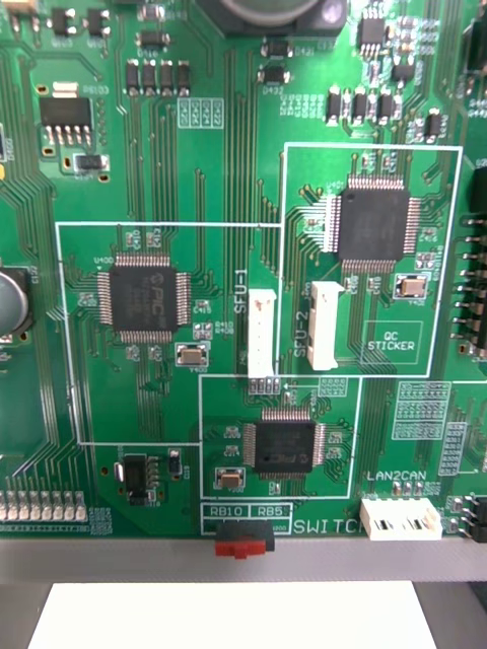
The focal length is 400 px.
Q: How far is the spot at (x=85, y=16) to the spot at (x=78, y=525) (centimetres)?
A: about 8.0 centimetres
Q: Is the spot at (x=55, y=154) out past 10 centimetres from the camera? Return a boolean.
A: false
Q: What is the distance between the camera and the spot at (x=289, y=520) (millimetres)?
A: about 72 millimetres
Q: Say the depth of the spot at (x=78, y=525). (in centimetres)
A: about 7.2 centimetres
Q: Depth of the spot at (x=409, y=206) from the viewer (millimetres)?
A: about 58 millimetres
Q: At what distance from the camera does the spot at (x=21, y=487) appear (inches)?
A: about 2.8 inches
